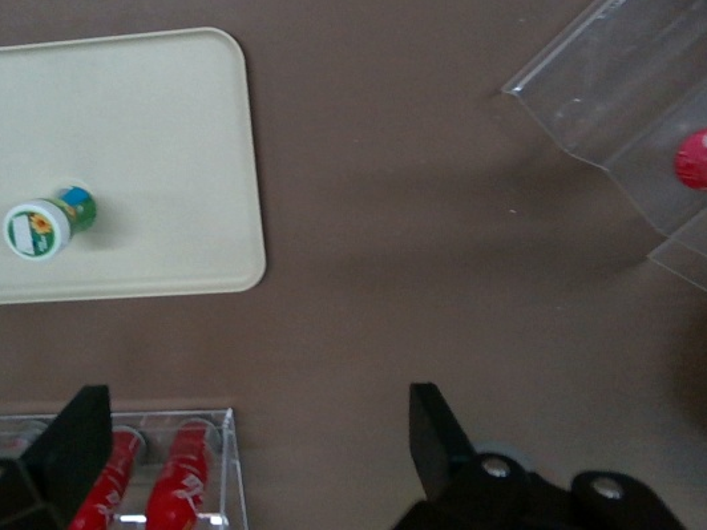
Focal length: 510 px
Query: Along the tool's pointing axis, how far past the tip is the tray at (156, 118)?
Result: 36.6 cm
Query: For the fingers to point straight at the tray at (156, 118), how much horizontal and vertical travel is needed?
Result: Left: 12.9 cm; up: 10.0 cm
